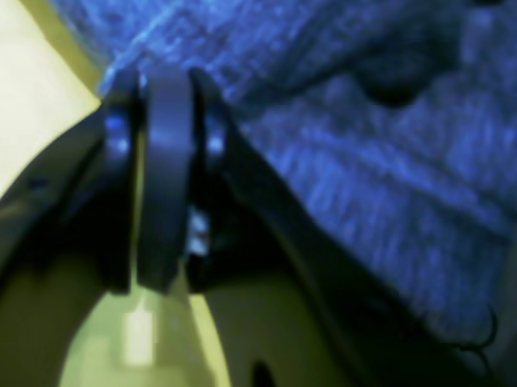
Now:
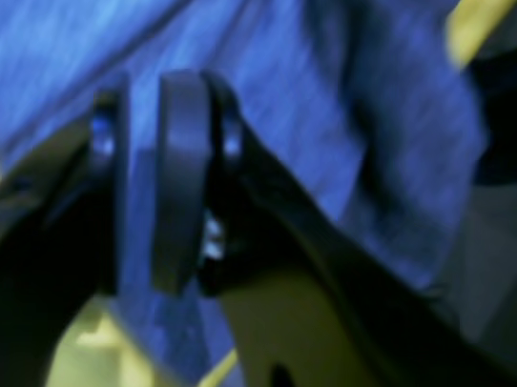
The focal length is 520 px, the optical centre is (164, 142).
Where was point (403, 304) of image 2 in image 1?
on the gripper
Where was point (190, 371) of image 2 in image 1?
hidden
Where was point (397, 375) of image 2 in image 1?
on the gripper
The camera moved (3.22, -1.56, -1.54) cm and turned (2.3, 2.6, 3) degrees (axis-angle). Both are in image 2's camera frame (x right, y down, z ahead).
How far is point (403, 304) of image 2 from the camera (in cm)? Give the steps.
Same point in image 1: it moves with the camera, so can't triangulate
Estimated depth ≈ 6.3 cm
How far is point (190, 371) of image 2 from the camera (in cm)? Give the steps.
Same point in image 1: hidden, so can't triangulate
Estimated depth ≈ 16.8 cm
